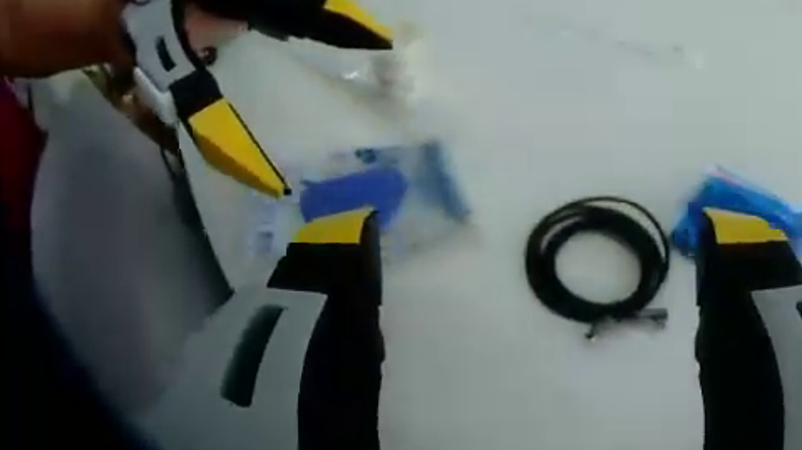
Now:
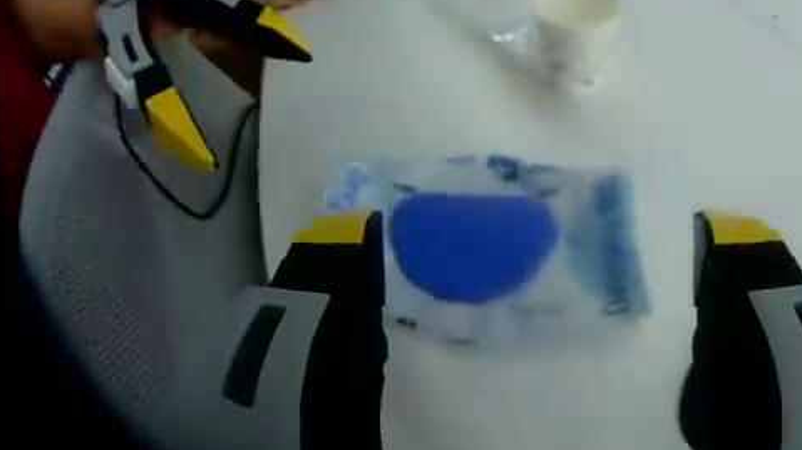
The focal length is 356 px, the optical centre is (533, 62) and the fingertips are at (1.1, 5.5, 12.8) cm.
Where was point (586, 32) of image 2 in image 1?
[403, 55]
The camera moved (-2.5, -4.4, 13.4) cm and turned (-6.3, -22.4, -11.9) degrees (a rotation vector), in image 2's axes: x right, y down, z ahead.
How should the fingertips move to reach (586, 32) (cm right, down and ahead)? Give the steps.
In image 1: (403, 55)
Lens distortion: too large to triangulate
Estimated depth ≈ 25.2 cm
Right of the camera = (x - centre x) * depth / focal length = (586 - 533) * 25.2 / 356 = 3.8 cm
Down from the camera = (y - centre y) * depth / focal length = (32 - 62) * 25.2 / 356 = -2.1 cm
Offset = (right, down, depth) - fingertips = (3.8, -2.1, 25.2) - (1.1, 5.5, 12.8) = (2.7, -7.6, 12.4) cm
Between the fingers? no
